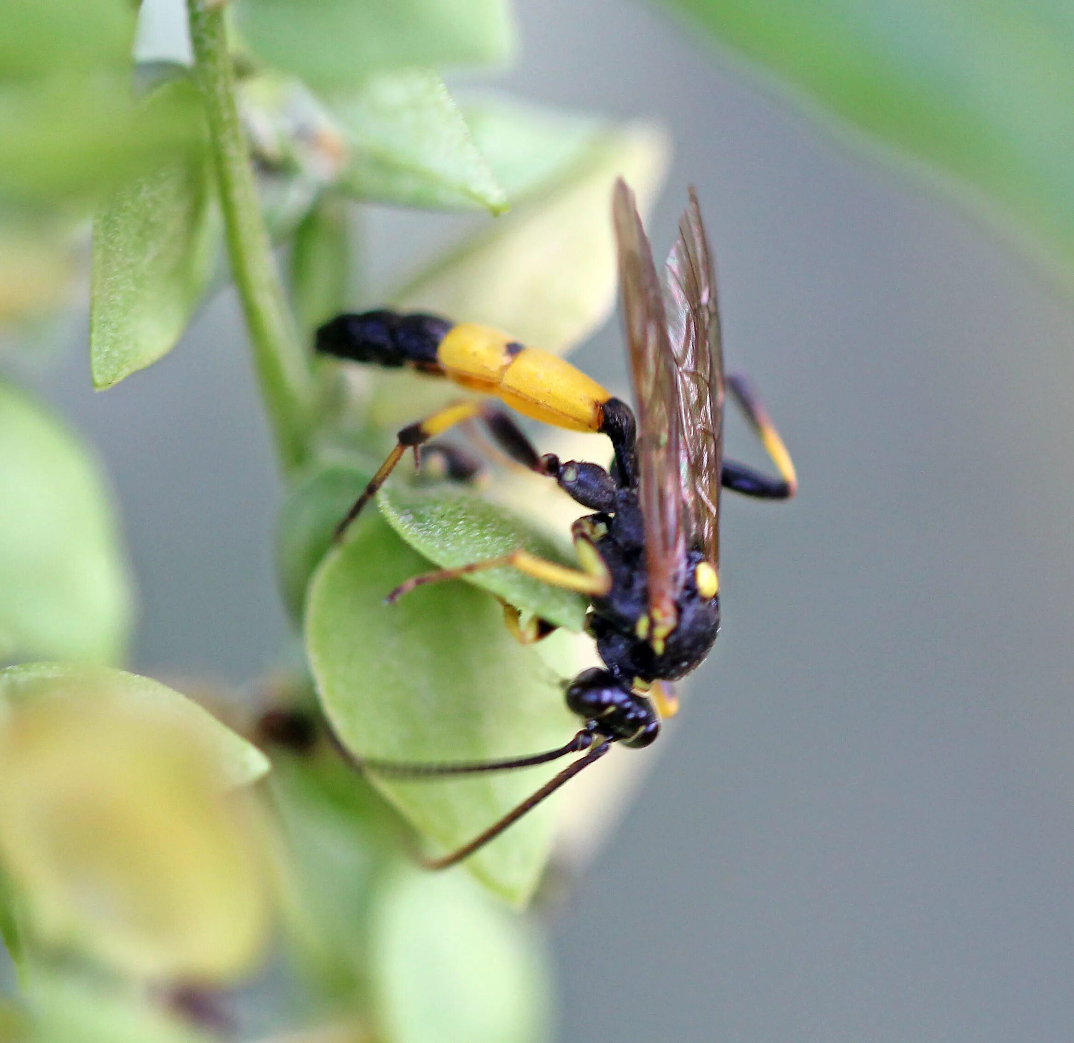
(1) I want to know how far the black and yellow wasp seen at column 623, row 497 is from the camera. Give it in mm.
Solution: 50mm
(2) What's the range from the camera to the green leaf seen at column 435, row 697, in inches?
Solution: 1.6in
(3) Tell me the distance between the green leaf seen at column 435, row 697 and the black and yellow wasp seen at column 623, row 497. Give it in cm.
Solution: 1.1cm
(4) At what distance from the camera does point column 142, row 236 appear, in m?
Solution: 0.037m
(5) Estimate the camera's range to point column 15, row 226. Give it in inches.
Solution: 1.7in
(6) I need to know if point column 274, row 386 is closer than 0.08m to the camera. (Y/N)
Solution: Y
